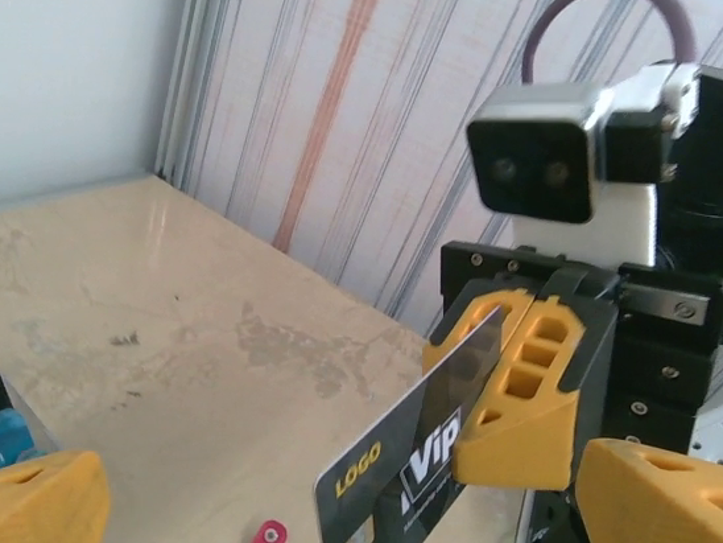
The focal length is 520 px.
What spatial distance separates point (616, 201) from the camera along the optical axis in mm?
182

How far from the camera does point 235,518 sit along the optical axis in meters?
0.411

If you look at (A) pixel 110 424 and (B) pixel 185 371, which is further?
(B) pixel 185 371

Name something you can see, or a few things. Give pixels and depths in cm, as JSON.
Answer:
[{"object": "card", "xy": [407, 484], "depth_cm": 12.9}]

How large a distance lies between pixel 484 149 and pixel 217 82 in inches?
29.82

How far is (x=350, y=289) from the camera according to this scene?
0.853 m

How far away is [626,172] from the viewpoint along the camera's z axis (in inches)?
6.69

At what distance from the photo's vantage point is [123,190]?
0.776 meters

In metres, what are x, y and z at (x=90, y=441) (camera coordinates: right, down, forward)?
(-0.229, 0.143, 0.417)

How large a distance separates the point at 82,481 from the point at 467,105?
27.17 inches

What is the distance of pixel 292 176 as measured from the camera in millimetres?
833

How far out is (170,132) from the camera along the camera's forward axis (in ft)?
2.899

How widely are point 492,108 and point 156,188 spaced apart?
29.70 inches

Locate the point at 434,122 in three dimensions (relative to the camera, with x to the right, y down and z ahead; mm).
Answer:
(100, -206, 719)

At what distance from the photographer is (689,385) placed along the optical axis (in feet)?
0.603

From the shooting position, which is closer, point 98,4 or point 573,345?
point 573,345

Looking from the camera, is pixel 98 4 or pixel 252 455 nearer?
pixel 252 455

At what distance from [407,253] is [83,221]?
1.514 feet
